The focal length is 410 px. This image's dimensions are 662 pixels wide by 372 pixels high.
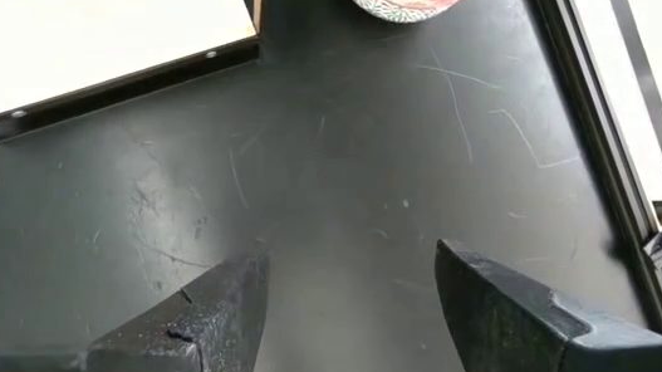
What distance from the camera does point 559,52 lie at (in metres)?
0.392

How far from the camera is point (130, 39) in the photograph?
0.275m

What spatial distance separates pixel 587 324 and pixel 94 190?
326 mm

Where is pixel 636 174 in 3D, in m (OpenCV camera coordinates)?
(0.286, -0.011, 0.386)

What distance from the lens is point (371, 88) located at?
1.168 feet

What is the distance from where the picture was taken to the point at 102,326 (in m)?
0.297

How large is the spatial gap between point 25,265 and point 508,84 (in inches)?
16.76

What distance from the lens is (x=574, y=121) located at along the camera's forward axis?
1.286ft

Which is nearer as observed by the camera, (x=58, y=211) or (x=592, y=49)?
(x=58, y=211)

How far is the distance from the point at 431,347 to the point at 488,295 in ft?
0.958

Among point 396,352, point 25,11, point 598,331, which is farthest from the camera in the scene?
point 396,352

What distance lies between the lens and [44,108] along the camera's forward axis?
271 mm

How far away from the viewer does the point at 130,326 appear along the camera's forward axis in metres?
0.062

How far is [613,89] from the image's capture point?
1.325ft

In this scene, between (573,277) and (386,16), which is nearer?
(386,16)

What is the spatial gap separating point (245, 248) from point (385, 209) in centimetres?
12.0

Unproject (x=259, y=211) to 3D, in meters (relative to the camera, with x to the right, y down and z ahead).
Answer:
(-0.058, 0.021, 0.327)

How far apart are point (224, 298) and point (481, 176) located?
13.23 inches

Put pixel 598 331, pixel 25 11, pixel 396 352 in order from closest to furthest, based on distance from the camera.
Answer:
pixel 598 331 < pixel 25 11 < pixel 396 352

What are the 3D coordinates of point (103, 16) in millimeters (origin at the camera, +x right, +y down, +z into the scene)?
(-156, -116, 277)

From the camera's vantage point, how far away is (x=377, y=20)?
36.3cm

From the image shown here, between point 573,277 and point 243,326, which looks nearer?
point 243,326

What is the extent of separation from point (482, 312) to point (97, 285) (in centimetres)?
30.0
